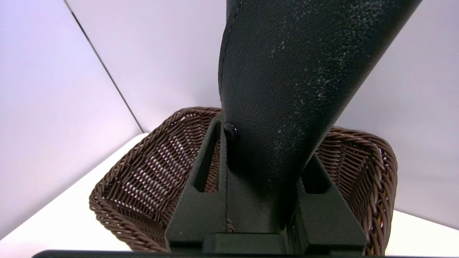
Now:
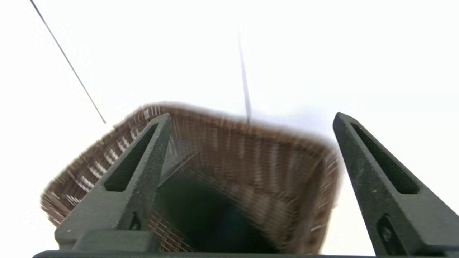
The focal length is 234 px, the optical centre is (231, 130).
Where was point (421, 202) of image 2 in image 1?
on the gripper
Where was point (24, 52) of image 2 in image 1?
[70, 67]
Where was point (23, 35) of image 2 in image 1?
[68, 51]
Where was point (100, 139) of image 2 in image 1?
[139, 141]
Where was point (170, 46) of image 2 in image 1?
[203, 45]
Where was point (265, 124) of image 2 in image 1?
hidden
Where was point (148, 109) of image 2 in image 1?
[183, 111]
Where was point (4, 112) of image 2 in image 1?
[56, 123]
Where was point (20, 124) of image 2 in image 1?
[69, 133]
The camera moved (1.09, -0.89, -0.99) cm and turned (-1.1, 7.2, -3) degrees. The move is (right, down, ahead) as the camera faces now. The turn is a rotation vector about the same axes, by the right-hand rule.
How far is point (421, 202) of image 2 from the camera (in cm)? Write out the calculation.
Match in image 1: it moves with the camera, so can't triangulate
Depth ≈ 6.5 cm
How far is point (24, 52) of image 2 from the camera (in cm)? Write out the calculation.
Match in image 1: (70, 67)
Lens distortion: small
With the camera's turn undone = (70, 67) rotated by (1.1, -7.2, 3) degrees = (25, 45)
Disparity in y = 45 - 52 = -7 px, too small to triangulate
Depth ≈ 40.9 cm
